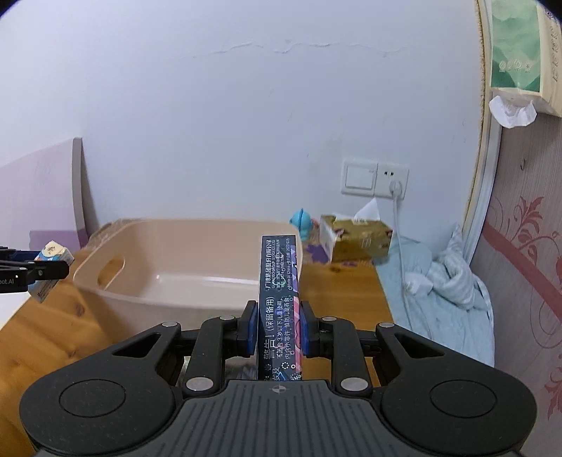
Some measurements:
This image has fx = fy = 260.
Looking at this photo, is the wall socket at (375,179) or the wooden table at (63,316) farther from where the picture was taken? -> The wall socket
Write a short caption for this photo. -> A robot gripper holds a long dark object in front of a pale bin on a wooden table.
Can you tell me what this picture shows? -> A black gripper holds a long dark object upright near a pale bin on a wooden table, with a tissue box, a light blue cloth and a wall with electrical fittings behind, and another gripper at the left.
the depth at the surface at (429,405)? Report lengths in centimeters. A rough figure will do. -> Around 4 cm
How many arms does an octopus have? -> Eight
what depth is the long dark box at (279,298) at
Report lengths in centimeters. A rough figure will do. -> Around 13 cm
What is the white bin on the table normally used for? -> Holding or storing things
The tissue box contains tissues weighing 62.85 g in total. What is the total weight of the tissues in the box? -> 62.85 g
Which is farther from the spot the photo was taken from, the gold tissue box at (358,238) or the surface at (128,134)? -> The surface at (128,134)
